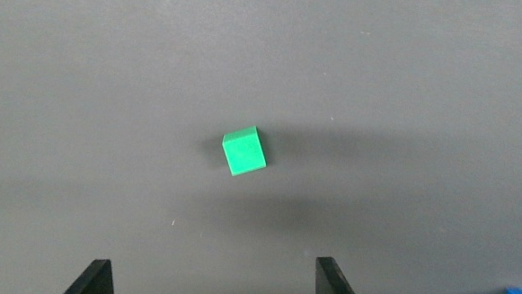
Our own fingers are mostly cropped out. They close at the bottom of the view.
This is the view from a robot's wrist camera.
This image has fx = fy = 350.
(1) Relative to the TCP, is the green cube at (243, 152) off to the right? Answer yes or no.
Solution: yes
(2) Project the fingertip-to-green cube at (243, 152) vector onto the approach axis: how long is it? No need to be exact. Answer in a sentence.
Solution: In the pointing direction, the distance still to close between the jaws and the green cube at (243, 152) is 18 cm.
